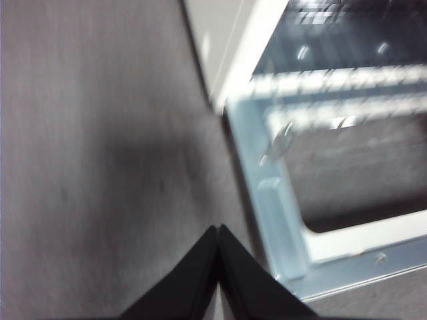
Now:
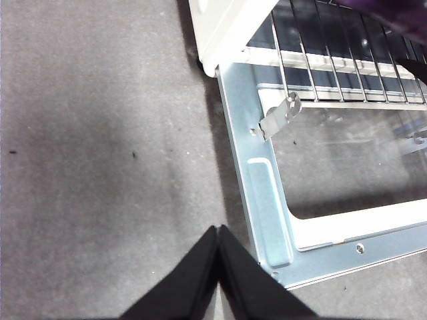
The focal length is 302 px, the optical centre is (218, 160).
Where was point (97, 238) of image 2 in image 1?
[134, 257]
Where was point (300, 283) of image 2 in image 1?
[318, 294]
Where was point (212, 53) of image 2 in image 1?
[221, 86]
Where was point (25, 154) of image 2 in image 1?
[73, 190]
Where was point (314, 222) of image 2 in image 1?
[332, 234]
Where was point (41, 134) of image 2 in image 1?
[84, 172]
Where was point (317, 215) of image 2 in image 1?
[340, 225]
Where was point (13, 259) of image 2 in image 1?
[68, 278]
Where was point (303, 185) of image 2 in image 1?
[325, 197]
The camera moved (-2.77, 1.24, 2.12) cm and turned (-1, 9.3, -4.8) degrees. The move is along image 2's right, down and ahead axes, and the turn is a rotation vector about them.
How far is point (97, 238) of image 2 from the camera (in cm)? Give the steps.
In image 1: (134, 257)
Lens distortion: small
Corrected for the turn = (134, 257) rotated by (1, -9.3, 4.8) degrees = (71, 247)
Parallax in x = 71 − 97 = -26 px
Pixels from centre = 71 − 218 = -147 px
Depth = (focal length × move right − pixels from centre × move ahead) ÷ parallax = (302 × (-2.77) − (-147) × 2.12) ÷ (-26) = (-836.54 − (-311.64)) ÷ (-26) = -524.9 ÷ (-26) = 20.2 cm
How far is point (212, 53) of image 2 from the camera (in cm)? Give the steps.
In image 1: (221, 86)
Lens distortion: small
Corrected for the turn = (221, 86) rotated by (1, -9.3, 4.8) degrees = (178, 78)
Parallax in x = 178 − 212 = -34 px
Pixels from centre = 178 − 218 = -40 px
Depth = (focal length × move right − pixels from centre × move ahead) ÷ parallax = (302 × (-2.77) − (-40) × 2.12) ÷ (-34) = (-836.54 − (-84.8)) ÷ (-34) = -751.74 ÷ (-34) = 22.1 cm
